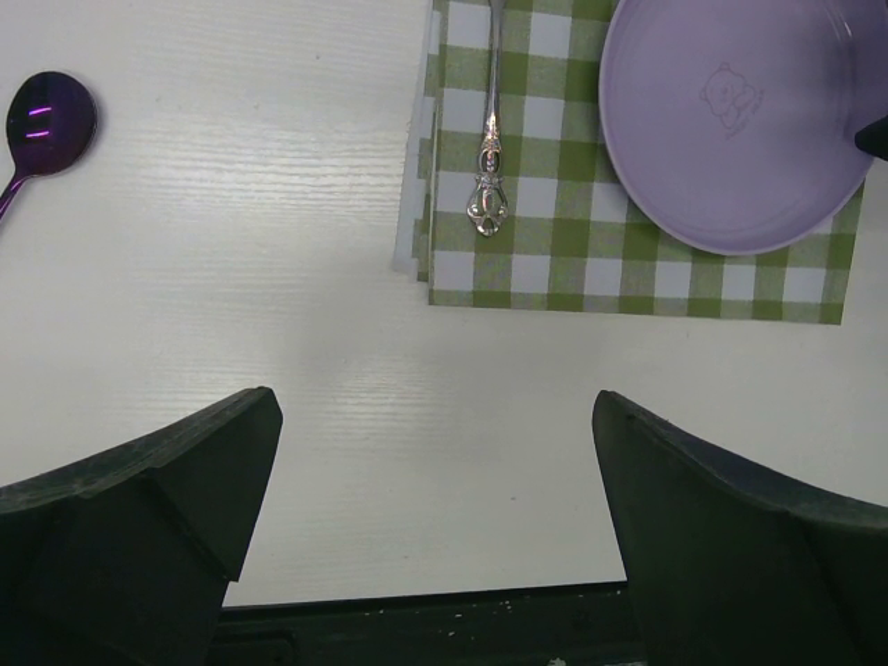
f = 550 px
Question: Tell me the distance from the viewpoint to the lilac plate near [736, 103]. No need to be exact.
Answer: Approximately 14 inches.

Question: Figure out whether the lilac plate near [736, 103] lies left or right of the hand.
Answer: Right.

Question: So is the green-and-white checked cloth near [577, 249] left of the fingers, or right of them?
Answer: Right.

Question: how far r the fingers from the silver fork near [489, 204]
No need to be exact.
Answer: Approximately 8 inches.

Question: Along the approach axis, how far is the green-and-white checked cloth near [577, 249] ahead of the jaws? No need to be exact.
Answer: Approximately 7 inches.

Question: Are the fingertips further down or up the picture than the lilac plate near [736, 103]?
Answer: Down.

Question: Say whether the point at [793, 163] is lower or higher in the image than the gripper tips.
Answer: Higher.

